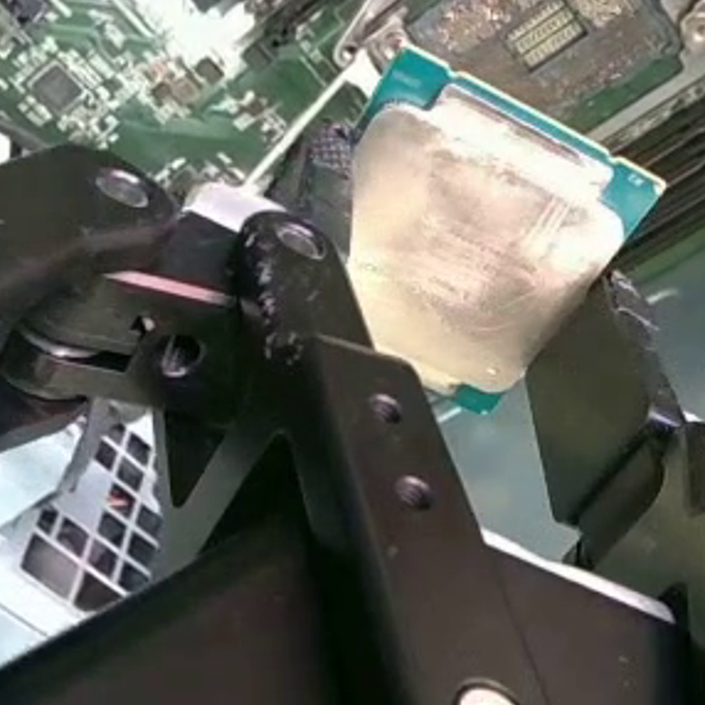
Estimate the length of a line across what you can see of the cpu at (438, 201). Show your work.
Actual span ≈ 4.4 cm
Edges: (351, 134), (576, 307)
Span in the image = √((576 - 351)² + (307 - 134)²) = 284 px
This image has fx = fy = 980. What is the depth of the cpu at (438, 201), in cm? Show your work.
Depth = focal length × actual span / span in the image = 980 × 4.4 / 284 = 15.2 cm
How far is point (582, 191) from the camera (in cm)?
14.1
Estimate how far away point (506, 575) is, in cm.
8.5
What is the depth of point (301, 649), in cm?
6.9
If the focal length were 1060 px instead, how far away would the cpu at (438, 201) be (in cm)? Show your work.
Depth = focal length × actual span / span in the image = 1060 × 4.4 / 284 = 16.4 cm
